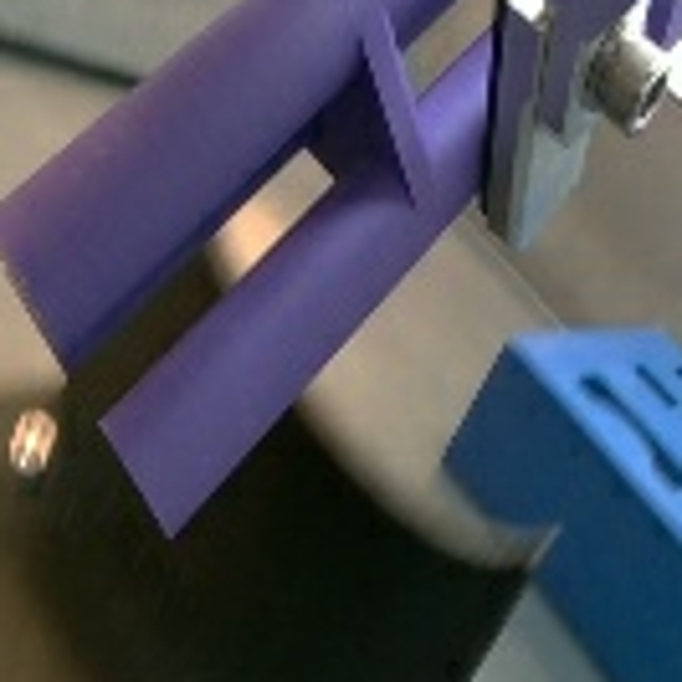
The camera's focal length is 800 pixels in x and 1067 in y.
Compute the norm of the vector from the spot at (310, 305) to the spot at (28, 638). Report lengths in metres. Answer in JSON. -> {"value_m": 0.098}
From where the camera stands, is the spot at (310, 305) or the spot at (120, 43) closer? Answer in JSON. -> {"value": "spot at (310, 305)"}
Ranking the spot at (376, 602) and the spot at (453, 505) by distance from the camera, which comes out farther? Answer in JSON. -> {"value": "spot at (453, 505)"}
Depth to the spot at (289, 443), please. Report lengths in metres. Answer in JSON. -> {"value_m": 0.182}
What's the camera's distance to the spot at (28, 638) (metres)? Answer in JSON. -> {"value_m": 0.166}
